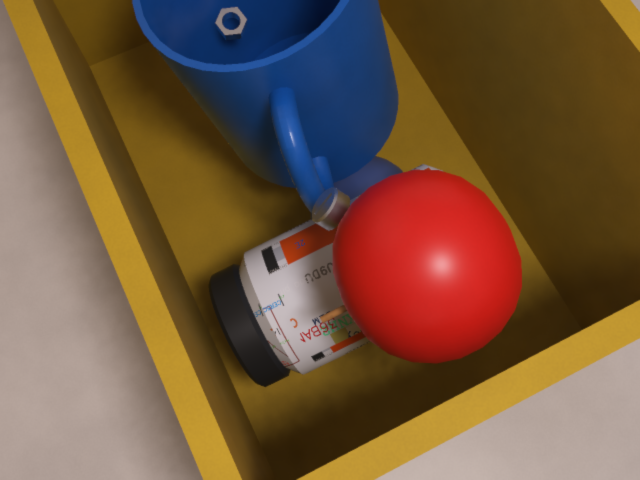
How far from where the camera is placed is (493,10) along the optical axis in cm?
32.0

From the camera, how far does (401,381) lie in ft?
1.215

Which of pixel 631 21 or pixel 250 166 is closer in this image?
pixel 631 21

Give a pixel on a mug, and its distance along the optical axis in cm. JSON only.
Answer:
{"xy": [308, 74], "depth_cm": 26.0}

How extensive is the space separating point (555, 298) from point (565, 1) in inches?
6.83

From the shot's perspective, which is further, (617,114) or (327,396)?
(327,396)

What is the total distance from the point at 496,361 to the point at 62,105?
252 mm

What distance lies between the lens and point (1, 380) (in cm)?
37.4

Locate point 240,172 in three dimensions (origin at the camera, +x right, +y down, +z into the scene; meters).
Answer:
(-0.047, -0.040, 0.411)

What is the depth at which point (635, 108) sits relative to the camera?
0.258m

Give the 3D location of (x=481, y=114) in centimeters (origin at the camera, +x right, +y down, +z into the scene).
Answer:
(8.7, -6.8, 37.8)

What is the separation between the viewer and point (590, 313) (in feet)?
1.187

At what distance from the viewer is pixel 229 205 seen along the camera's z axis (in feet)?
1.327

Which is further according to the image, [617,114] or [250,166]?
[250,166]

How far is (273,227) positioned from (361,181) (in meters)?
0.073

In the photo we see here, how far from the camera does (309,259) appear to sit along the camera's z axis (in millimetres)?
294

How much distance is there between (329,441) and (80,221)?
7.41 inches

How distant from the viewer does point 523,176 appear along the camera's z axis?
36.4 centimetres
